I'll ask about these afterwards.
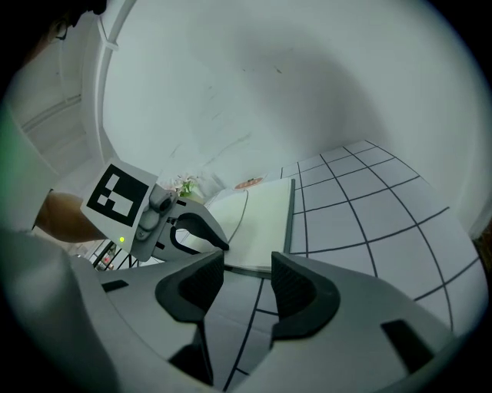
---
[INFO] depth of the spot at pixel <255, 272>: 13.5cm
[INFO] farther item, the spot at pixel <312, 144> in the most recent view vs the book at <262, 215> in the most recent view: The spot at pixel <312, 144> in the most recent view
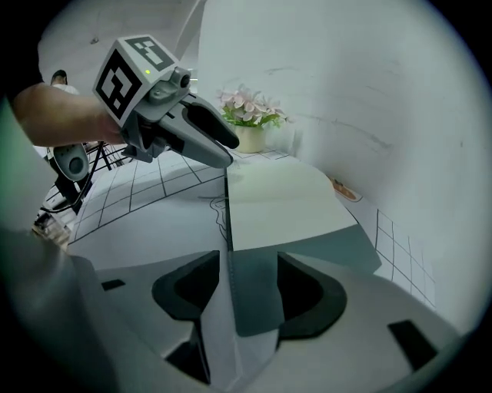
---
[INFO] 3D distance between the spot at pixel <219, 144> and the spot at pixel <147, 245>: 16.0cm
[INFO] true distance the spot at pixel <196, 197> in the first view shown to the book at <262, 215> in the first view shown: 37.5cm
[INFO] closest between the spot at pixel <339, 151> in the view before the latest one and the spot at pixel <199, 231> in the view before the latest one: The spot at pixel <199, 231> in the view before the latest one
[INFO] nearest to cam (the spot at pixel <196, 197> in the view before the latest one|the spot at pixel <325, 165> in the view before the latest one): The spot at pixel <325, 165> in the view before the latest one
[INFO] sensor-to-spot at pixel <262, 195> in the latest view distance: 20.2cm
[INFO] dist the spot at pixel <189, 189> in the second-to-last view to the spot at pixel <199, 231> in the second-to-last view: 31.8cm
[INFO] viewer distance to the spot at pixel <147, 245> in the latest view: 11.4cm
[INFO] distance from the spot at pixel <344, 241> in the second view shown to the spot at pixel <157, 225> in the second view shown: 27.0cm
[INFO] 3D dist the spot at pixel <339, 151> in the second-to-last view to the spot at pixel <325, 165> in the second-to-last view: 7.4cm
